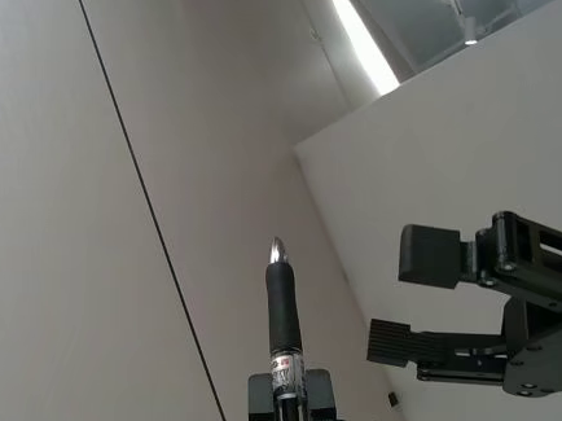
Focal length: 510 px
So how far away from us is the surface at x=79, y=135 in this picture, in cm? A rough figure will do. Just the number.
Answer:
48
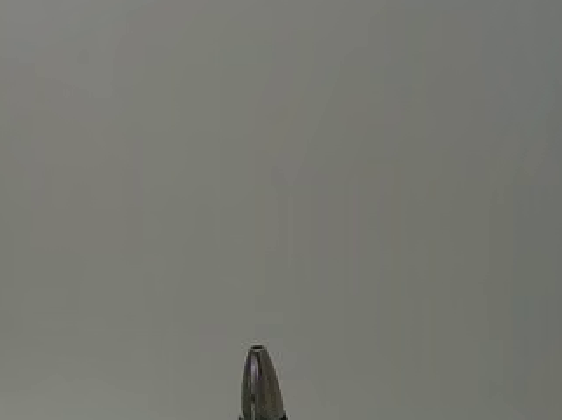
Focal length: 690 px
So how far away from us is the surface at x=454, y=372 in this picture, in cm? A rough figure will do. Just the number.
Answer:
31
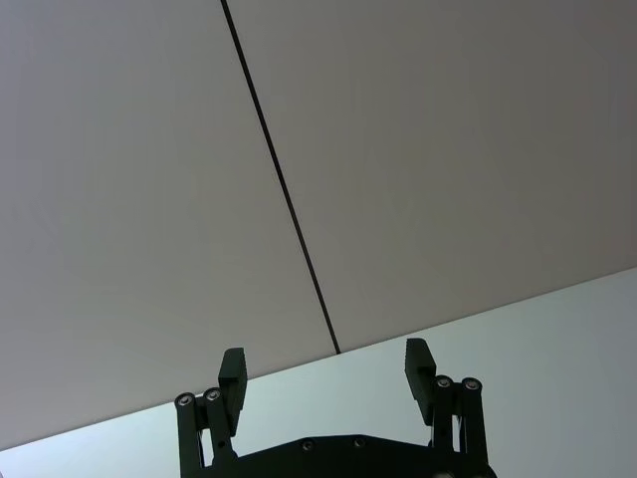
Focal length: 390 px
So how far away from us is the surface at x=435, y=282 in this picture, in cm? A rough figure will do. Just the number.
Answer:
40
